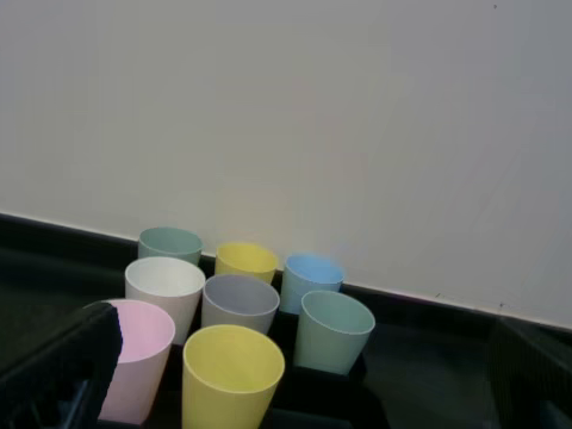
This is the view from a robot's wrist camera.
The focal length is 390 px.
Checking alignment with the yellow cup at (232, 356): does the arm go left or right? left
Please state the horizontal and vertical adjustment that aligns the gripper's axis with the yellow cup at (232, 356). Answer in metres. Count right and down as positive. -0.05, 0.17
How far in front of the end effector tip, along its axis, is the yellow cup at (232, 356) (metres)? 0.16
